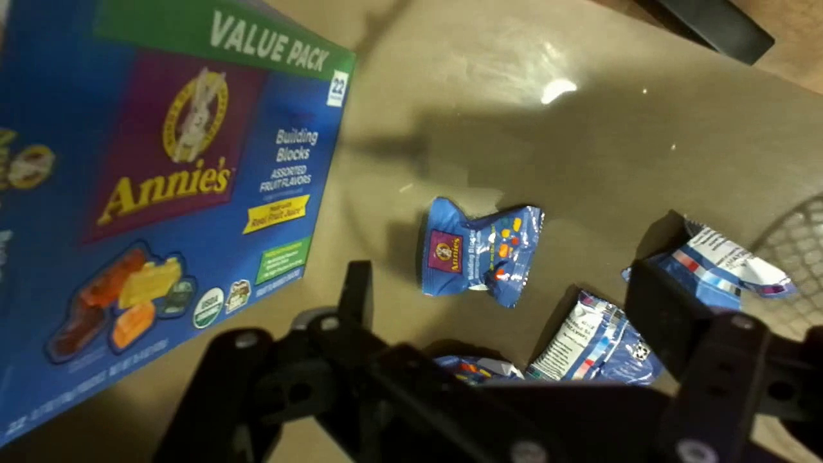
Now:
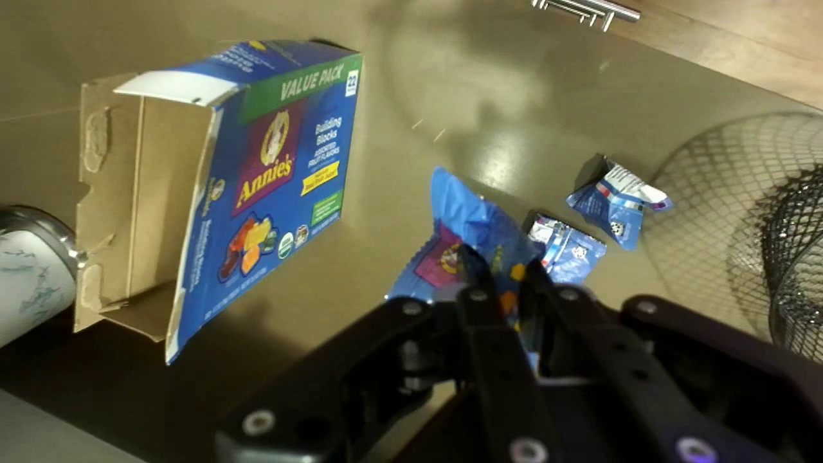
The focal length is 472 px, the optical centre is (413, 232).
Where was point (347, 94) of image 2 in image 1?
[330, 102]
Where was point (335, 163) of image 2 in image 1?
[303, 198]
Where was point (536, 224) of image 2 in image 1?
[580, 305]
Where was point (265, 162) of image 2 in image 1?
[173, 155]
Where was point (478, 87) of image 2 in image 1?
[510, 110]
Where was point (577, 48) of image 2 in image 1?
[652, 65]
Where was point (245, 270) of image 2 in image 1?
[121, 343]
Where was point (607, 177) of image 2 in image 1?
[692, 244]
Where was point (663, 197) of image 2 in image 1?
[781, 277]
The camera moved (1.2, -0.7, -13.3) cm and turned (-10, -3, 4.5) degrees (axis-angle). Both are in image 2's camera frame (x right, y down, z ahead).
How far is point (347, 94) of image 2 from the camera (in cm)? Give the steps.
Same point in image 1: (330, 102)
Lens distortion: small
Corrected for the turn = (330, 102) rotated by (10, 3, -4.5) degrees = (337, 16)
Disparity in y = 16 - 94 = -78 px
Pixels from centre = 16 - 232 = -216 px
Depth = (focal length · move down - pixels from centre · move ahead) / disparity = (472 · (-0.7) - (-216) · (-13.3)) / (-78) = (-330.4 - 2872.8) / (-78) = -3203.2 / (-78) = 41.1 cm
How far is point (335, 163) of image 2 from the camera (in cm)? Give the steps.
Same point in image 1: (303, 198)
Lens distortion: small
Corrected for the turn = (303, 198) rotated by (10, 3, -4.5) degrees = (321, 122)
Disparity in y = 122 - 163 = -41 px
Pixels from centre = 122 - 232 = -110 px
Depth = (focal length · move down - pixels from centre · move ahead) / disparity = (472 · (-0.7) - (-110) · (-13.3)) / (-41) = (-330.4 - 1463) / (-41) = -1793.4 / (-41) = 43.7 cm
